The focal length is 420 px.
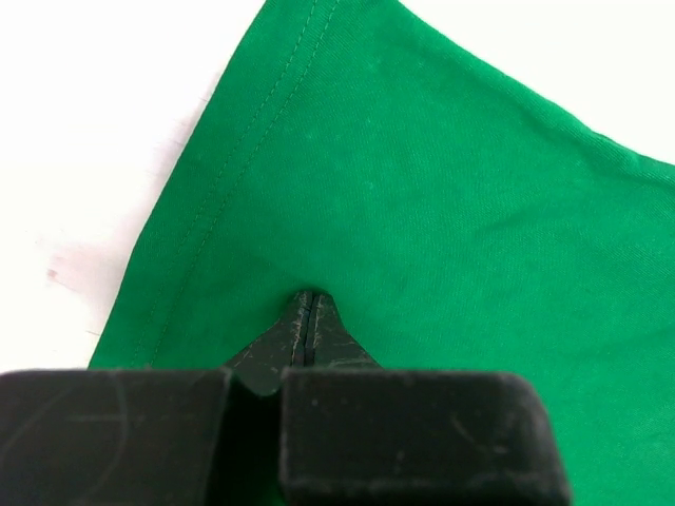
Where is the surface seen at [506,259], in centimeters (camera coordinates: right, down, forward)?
(6.3, 0.1, 14.6)

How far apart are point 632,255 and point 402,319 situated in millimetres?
87

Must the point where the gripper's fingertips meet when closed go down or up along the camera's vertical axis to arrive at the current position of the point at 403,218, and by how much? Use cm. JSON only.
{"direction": "up", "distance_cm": 3.0}

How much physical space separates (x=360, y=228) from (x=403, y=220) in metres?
0.015

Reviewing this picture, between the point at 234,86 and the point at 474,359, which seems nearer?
the point at 234,86

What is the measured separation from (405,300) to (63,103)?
13.1 centimetres

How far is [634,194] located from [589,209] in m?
0.017

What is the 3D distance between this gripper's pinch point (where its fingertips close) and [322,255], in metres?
0.019

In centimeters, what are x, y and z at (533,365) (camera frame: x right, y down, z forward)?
(7.8, 4.1, 15.7)

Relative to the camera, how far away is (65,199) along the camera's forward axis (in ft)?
0.447

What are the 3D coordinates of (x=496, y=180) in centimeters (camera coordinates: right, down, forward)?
(5.6, -2.6, 14.0)

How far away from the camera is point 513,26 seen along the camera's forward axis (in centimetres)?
13.9

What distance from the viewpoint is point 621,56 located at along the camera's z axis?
0.471 ft

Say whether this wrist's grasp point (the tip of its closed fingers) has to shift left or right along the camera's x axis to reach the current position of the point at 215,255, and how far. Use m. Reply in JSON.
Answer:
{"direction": "left", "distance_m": 0.033}

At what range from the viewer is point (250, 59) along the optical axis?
12.9 centimetres

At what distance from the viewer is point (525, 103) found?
137mm

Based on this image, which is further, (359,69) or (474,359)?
(474,359)

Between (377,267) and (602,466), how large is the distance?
0.130 metres

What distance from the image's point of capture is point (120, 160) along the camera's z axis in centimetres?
13.5

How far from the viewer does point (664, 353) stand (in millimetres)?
158

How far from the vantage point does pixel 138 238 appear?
0.139 metres

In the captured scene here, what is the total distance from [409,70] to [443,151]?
0.028 m

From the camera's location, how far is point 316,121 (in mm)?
133

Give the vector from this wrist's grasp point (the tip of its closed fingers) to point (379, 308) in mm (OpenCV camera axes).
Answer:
(23, 2, -2)
